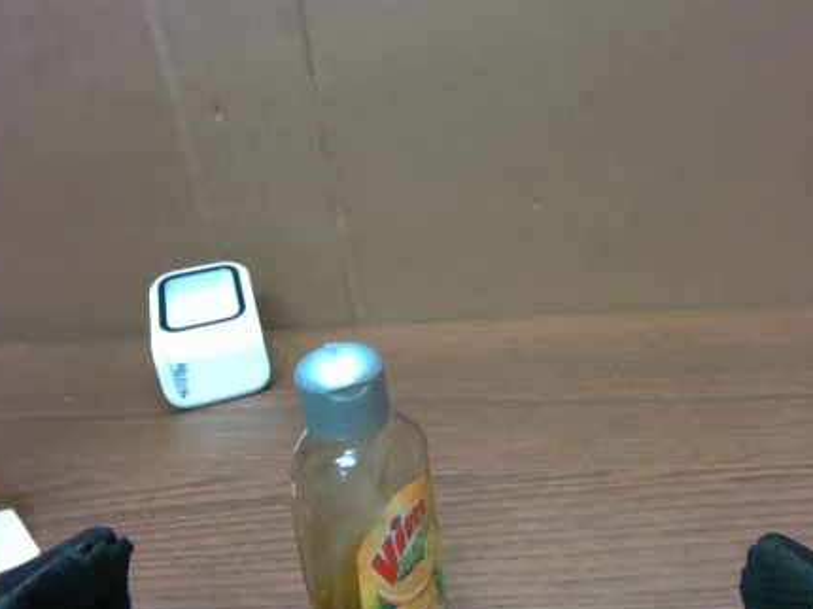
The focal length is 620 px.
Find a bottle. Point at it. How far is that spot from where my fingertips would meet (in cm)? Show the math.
Where the fingertips would meet: at (451, 563), depth ≈ 9.5 cm
Bottle: at (363, 507), depth ≈ 22.4 cm
Ahead = object depth - fingertip depth = 22.4 - 9.5 = 12.9 cm
Right of the fingertips ≈ -3.2 cm
Down from the fingertips ≈ 2.7 cm
Straight-line distance = √(ahead² + right² + down²) = √(12.9² + (-3.2)² + 2.7²) = 13.6 cm
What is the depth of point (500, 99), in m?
0.546
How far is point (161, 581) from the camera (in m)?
0.349
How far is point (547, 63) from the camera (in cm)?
52.8
